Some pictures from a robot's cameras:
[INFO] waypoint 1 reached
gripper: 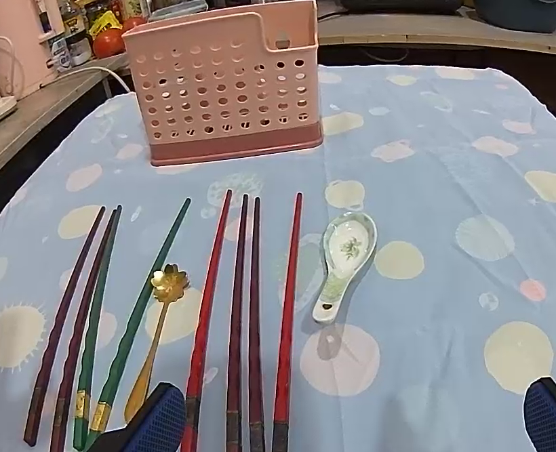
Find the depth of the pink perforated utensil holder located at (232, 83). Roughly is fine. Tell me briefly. Roughly 386 mm.
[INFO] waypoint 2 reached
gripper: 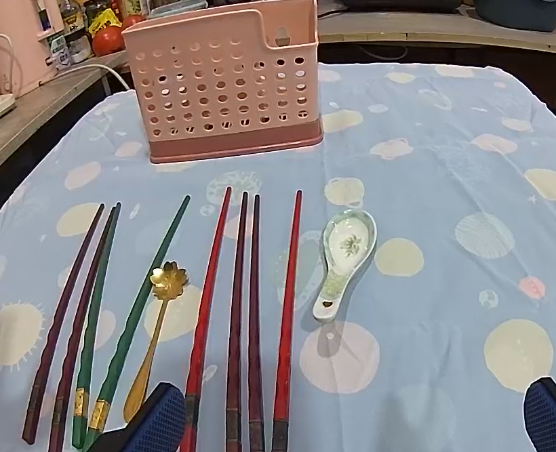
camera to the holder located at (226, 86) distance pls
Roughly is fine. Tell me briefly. 388 mm.
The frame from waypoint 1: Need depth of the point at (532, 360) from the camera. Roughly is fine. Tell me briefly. Maybe 202 mm.
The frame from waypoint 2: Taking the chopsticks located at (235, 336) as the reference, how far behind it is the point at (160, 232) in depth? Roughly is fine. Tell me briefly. Around 96 mm deeper.
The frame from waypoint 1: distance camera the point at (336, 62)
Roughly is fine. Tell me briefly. Depth: 783 mm.
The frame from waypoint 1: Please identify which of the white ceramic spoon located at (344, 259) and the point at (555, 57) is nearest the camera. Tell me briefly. Should be the white ceramic spoon located at (344, 259).
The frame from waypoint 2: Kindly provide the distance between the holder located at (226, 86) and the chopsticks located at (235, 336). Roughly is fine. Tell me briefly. approx 244 mm
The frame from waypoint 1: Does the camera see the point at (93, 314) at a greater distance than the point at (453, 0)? No
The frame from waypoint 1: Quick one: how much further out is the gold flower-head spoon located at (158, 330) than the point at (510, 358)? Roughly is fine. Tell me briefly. My estimate is 63 mm.
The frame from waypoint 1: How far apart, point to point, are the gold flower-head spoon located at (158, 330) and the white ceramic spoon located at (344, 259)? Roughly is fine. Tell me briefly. About 138 mm.
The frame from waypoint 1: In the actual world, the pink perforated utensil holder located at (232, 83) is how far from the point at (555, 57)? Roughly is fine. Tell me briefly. Estimated: 770 mm.
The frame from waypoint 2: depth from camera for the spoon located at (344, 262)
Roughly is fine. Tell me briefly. Roughly 285 mm from the viewpoint.
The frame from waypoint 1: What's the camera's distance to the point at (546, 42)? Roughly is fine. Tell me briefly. The depth is 661 mm.
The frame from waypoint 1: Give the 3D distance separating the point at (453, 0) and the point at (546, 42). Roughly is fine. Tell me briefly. It comes to 247 mm.
